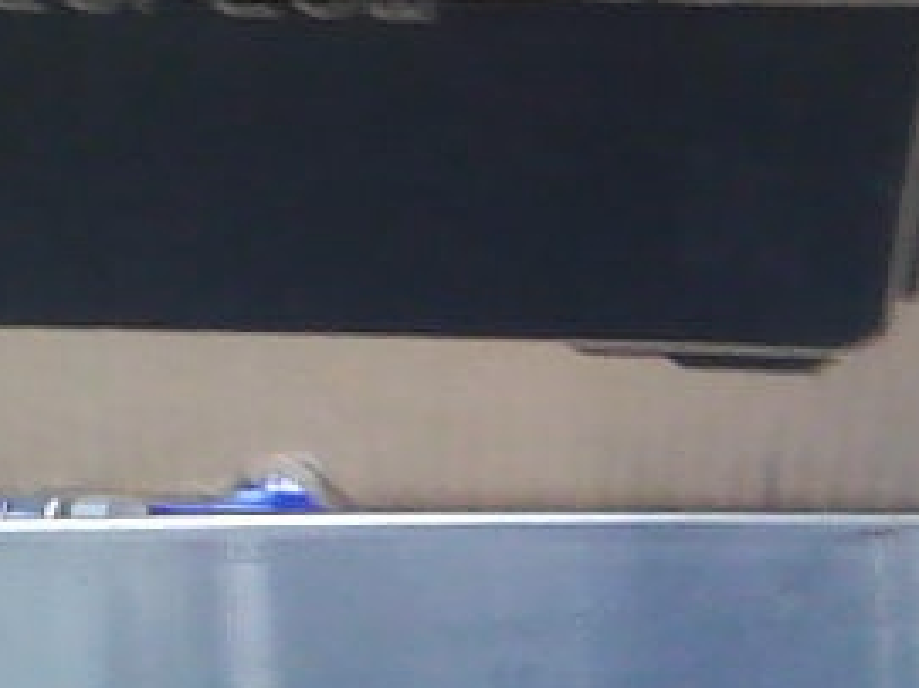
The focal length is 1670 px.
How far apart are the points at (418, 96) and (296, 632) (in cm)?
12.1
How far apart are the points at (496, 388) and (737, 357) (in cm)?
4.4
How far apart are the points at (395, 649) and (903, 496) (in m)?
0.104
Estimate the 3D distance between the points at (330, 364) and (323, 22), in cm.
6.9
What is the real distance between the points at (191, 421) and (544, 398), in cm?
6.5
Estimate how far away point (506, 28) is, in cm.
26.5
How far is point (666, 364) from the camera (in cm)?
29.7
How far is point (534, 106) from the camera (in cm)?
27.2
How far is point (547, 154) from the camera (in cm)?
27.7
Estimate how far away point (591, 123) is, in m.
0.273
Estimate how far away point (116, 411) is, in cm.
30.5
